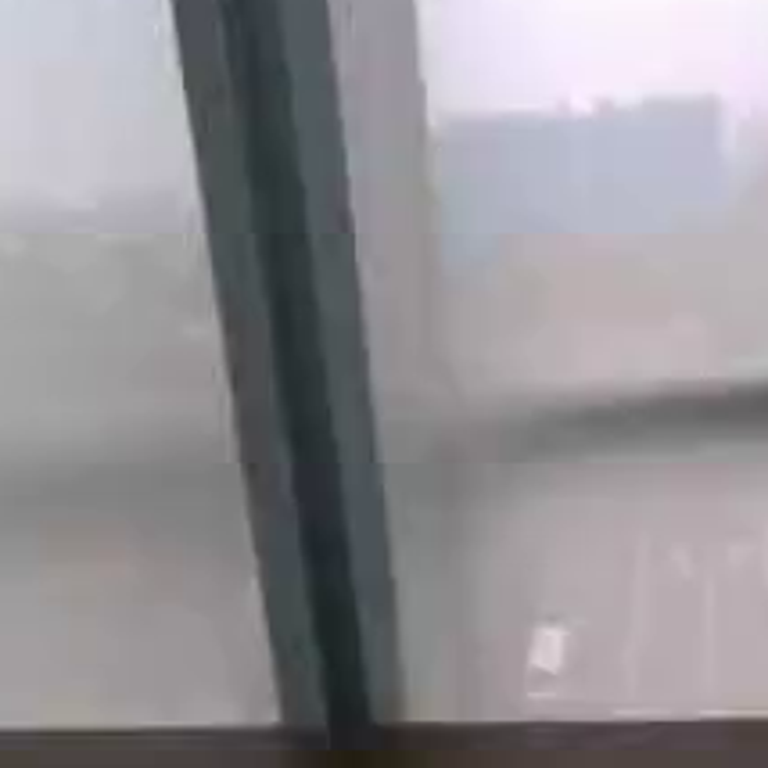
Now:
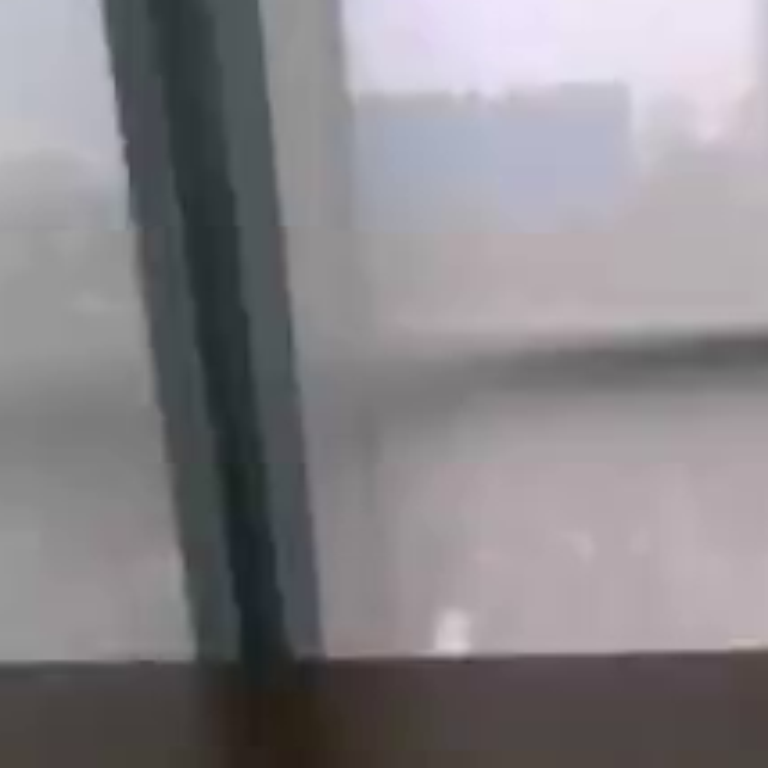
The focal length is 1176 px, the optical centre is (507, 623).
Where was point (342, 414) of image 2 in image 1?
[421, 478]
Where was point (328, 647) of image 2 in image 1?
[414, 713]
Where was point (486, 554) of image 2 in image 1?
[567, 614]
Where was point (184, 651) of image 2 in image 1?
[269, 716]
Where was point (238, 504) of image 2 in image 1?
[321, 568]
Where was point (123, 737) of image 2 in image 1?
out of view
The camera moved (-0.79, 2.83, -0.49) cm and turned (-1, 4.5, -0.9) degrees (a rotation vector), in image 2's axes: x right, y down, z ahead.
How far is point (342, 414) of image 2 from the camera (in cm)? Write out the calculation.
Same point in image 1: (421, 478)
Lens distortion: small
Corrected for the turn = (421, 478) rotated by (1, -4.5, 0.9) degrees = (330, 454)
Disparity in y = 454 - 414 = 40 px
Pixels from centre = 454 - 623 = -169 px
Depth = (focal length · move down - pixels from centre · move ahead) / disparity = (1176 · 2.83 - (-169) · (-0.49)) / 40 = (3328.08 - 82.81) / 40 = 3245.27 / 40 = 81.1 cm
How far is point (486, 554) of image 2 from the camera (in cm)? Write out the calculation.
Same point in image 1: (567, 614)
Lens distortion: small
Corrected for the turn = (567, 614) rotated by (1, -4.5, 0.9) degrees = (475, 594)
Disparity in y = 594 - 554 = 40 px
Pixels from centre = 594 - 623 = -29 px
Depth = (focal length · move down - pixels from centre · move ahead) / disparity = (1176 · 2.83 - (-29) · (-0.49)) / 40 = (3328.08 - 14.21) / 40 = 3313.87 / 40 = 82.8 cm
